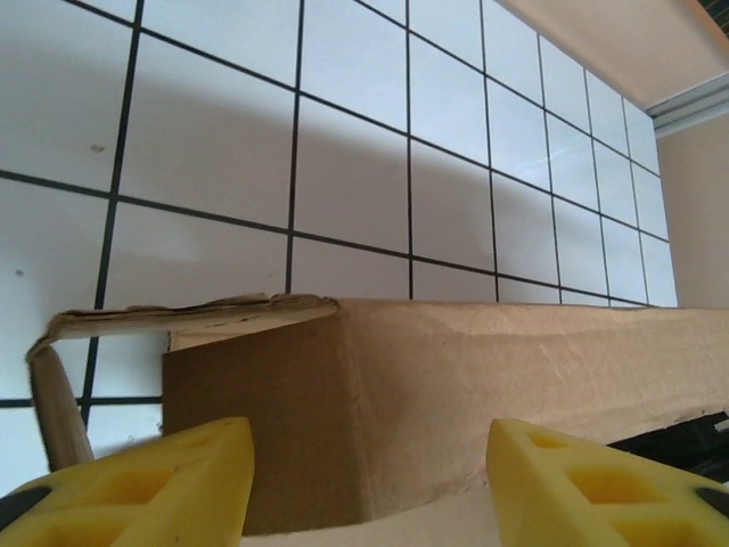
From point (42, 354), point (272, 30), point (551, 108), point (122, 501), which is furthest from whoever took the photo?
point (551, 108)

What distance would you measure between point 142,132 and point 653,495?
0.261 meters

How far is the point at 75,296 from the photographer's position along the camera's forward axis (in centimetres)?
21.0

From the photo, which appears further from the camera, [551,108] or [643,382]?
[551,108]

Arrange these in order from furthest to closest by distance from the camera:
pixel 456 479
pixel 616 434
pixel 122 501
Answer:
pixel 616 434, pixel 456 479, pixel 122 501

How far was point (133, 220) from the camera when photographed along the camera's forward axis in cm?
23.1

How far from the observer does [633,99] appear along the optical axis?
65.8 cm

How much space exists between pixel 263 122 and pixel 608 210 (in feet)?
1.461

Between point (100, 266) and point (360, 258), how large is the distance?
0.157 meters

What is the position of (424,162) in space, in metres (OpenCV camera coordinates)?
(0.050, -0.092, 0.365)

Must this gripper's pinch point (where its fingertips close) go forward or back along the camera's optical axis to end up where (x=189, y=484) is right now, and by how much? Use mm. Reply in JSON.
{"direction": "back", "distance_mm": 28}

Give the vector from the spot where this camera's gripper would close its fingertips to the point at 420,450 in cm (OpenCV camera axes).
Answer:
(1.1, 0.3, 0.2)

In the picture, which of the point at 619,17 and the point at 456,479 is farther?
the point at 619,17

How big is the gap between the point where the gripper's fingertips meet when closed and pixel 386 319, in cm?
2.6

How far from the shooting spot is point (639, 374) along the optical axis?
0.539ft

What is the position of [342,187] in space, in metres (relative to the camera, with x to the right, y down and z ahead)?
(-0.014, -0.061, 0.312)

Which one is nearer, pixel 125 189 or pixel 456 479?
pixel 456 479

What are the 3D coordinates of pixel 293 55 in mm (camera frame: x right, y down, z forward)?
(-47, -151, 307)

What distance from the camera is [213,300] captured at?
24.7 cm

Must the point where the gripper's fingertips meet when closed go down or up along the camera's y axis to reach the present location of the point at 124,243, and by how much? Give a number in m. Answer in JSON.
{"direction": "up", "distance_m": 0.051}

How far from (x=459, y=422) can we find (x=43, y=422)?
186mm

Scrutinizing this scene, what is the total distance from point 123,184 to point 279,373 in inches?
7.33

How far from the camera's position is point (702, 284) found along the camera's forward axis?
2.131 feet

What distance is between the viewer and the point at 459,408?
107 mm

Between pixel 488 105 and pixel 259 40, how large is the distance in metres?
0.234

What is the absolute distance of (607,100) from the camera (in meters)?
0.595

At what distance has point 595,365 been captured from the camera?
0.149 metres
